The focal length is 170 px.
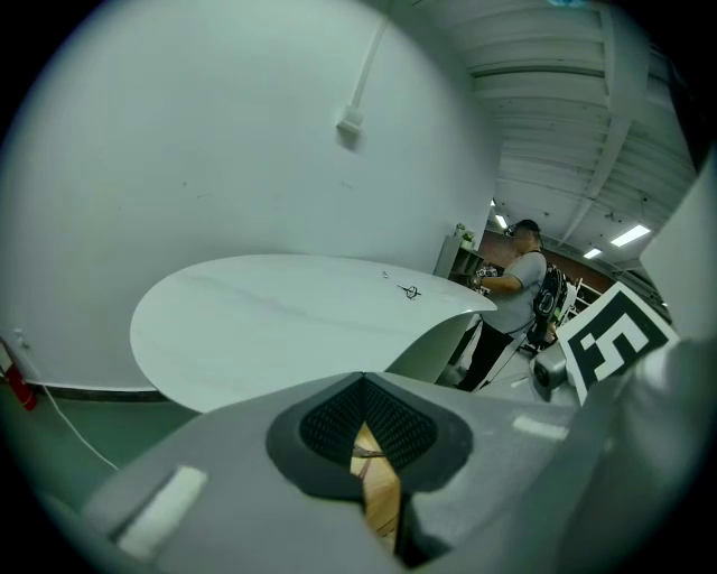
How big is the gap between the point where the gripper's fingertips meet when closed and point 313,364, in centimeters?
10.6

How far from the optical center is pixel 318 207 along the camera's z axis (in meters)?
0.623

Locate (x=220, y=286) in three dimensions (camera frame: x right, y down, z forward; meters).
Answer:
(-0.283, -0.006, 0.284)

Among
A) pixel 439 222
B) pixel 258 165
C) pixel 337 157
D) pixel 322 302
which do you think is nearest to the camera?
pixel 322 302

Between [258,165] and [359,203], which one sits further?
[359,203]

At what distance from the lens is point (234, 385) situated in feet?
0.427

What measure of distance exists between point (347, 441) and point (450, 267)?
138.7cm

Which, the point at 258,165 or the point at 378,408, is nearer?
the point at 378,408

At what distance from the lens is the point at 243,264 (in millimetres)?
426

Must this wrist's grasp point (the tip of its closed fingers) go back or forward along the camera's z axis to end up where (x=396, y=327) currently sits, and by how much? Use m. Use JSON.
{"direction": "forward", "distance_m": 0.198}

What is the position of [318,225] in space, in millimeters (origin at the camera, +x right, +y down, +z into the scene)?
(-170, -261, 657)

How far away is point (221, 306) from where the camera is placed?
0.231 m

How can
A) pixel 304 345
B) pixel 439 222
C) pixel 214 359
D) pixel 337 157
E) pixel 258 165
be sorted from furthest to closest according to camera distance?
1. pixel 439 222
2. pixel 337 157
3. pixel 258 165
4. pixel 304 345
5. pixel 214 359

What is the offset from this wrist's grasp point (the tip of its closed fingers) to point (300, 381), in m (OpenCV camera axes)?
(-0.071, 0.045, 0.050)

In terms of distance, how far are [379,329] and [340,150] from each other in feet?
2.254

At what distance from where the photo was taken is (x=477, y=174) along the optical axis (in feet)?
3.908

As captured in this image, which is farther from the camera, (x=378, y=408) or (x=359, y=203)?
(x=359, y=203)

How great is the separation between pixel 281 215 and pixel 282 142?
0.261 m

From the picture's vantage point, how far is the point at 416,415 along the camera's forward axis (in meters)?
0.061

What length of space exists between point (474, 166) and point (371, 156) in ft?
3.850

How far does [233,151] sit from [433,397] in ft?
2.358

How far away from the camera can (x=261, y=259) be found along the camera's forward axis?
492 mm

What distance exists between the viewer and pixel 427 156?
31.58 inches

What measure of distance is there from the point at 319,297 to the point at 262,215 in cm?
41.3

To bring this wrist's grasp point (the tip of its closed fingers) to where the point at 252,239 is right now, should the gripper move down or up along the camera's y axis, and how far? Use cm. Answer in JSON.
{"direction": "up", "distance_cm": 23.2}

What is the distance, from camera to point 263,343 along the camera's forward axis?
0.636ft

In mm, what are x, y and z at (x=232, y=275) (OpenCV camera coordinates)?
(-302, -33, 342)
